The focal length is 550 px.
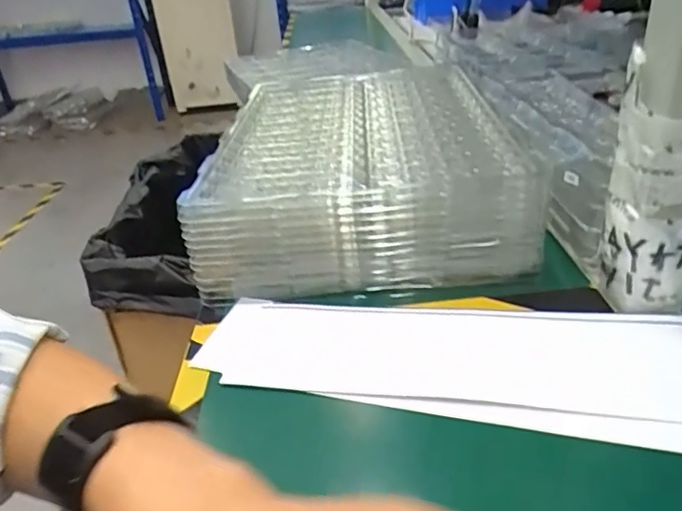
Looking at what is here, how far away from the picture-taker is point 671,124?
30.4 centimetres

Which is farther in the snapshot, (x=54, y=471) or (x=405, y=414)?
(x=405, y=414)

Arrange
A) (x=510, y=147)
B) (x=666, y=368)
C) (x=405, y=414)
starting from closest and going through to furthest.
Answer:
1. (x=405, y=414)
2. (x=666, y=368)
3. (x=510, y=147)

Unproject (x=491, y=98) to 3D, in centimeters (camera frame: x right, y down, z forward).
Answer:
(16.5, -17.2, 59.9)

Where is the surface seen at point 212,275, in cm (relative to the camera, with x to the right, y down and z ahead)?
(-9.8, 1.5, 41.8)

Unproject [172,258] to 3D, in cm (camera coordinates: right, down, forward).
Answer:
(-23.6, 0.5, 76.5)

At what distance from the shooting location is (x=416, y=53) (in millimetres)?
1388

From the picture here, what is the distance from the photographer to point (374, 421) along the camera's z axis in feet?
1.075

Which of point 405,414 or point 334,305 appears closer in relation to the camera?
point 405,414

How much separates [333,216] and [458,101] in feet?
0.973

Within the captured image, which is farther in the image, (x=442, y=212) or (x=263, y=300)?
(x=263, y=300)

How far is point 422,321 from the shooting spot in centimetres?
40.1

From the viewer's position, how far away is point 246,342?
455mm

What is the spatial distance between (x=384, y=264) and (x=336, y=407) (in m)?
0.124

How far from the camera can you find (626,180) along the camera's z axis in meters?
0.345

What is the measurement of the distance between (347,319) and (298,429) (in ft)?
0.329

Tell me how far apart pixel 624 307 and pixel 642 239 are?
2.24 inches

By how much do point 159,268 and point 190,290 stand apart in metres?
0.058

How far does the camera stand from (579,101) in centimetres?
57.6

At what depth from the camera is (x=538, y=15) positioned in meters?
1.159

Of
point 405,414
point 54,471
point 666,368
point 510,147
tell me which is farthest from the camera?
point 510,147

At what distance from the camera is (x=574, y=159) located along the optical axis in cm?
41.3

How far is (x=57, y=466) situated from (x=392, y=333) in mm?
245
